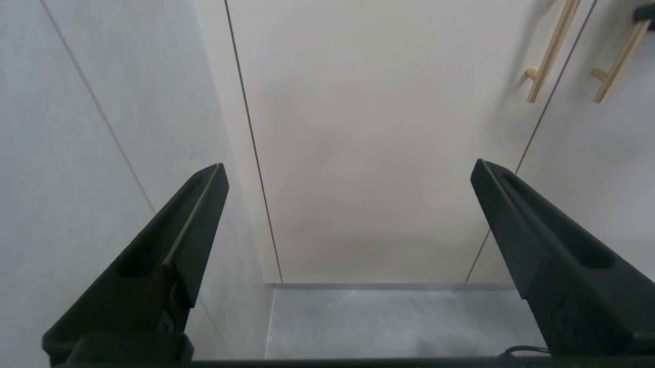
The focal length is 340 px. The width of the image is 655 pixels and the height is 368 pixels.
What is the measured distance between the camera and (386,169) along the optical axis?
1.601ft

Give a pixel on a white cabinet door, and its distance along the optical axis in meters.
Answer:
(379, 143), 0.459 meters

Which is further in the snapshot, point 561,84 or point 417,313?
point 417,313

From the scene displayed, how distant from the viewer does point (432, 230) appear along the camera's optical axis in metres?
0.58

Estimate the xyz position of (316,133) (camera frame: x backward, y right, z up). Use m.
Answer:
(-0.452, -0.013, 0.073)

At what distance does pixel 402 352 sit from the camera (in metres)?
0.69

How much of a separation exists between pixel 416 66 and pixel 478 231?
0.33 m

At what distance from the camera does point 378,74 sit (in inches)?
15.51

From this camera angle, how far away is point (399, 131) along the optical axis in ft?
1.46

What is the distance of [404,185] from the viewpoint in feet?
1.67

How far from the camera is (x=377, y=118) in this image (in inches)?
17.02

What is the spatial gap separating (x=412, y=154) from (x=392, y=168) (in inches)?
1.39

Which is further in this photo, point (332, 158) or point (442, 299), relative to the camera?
point (442, 299)

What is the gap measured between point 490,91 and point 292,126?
25.0cm

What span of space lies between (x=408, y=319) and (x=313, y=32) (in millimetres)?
607

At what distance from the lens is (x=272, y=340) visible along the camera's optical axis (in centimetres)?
71.4

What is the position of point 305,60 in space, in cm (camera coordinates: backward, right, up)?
(-38.4, -2.4, 14.5)
